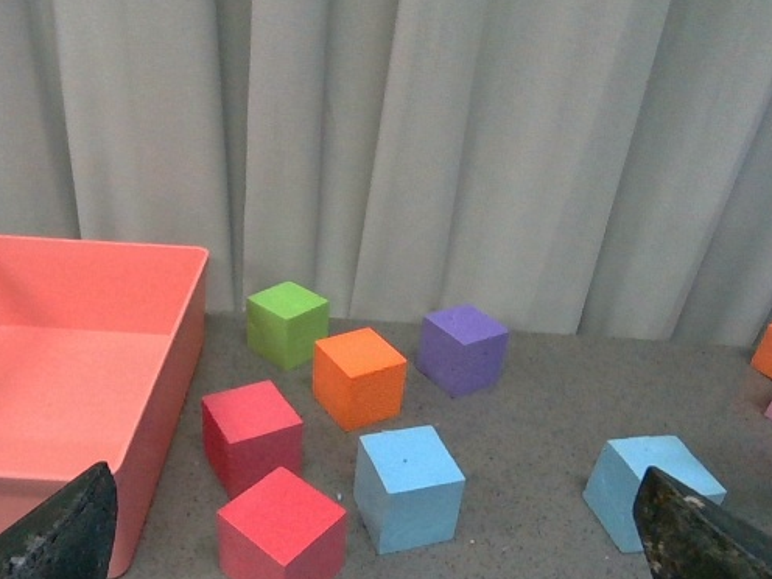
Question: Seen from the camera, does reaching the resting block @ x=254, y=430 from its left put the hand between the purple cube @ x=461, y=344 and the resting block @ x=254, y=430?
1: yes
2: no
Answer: 2

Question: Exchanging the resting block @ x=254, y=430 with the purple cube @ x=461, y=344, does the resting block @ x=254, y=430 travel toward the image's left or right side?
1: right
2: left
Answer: 1

